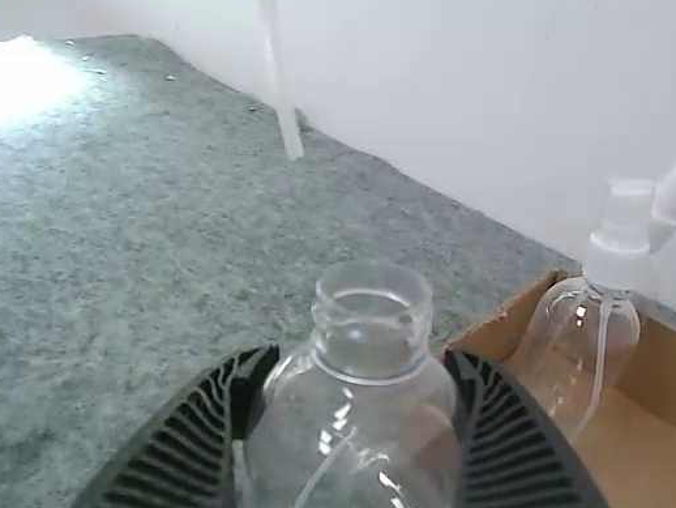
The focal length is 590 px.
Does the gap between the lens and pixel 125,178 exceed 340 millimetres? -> yes
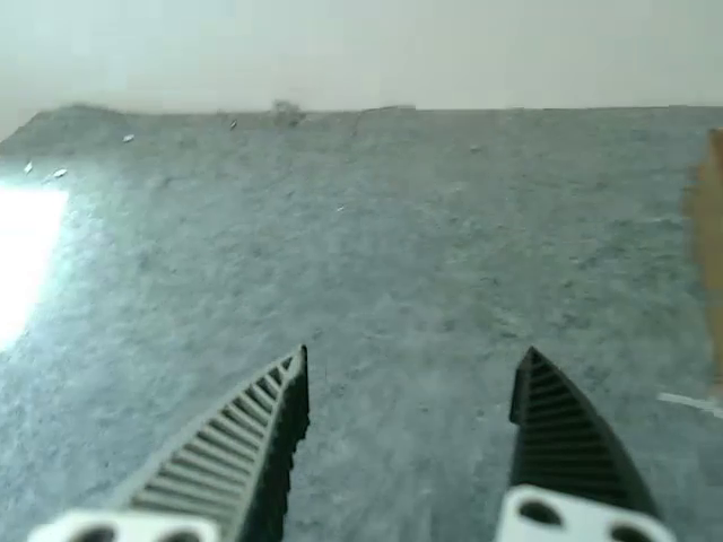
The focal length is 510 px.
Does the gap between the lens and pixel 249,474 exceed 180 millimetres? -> no
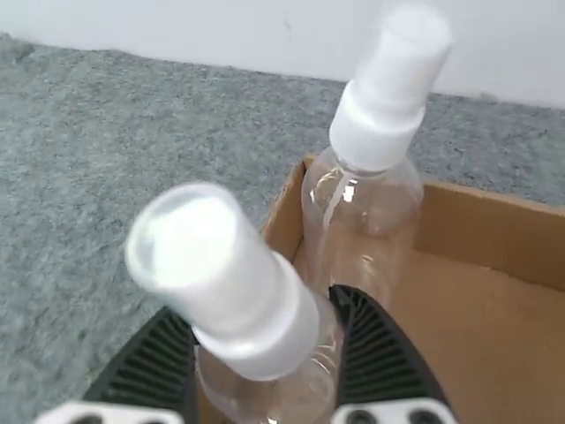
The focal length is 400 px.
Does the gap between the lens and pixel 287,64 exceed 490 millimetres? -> no
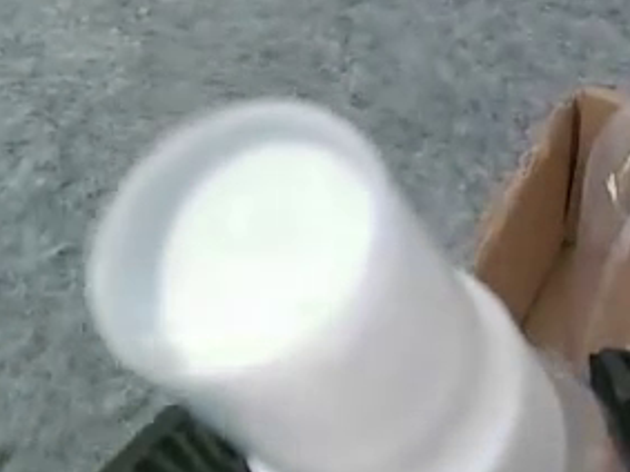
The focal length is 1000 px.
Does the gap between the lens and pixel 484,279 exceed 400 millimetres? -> no
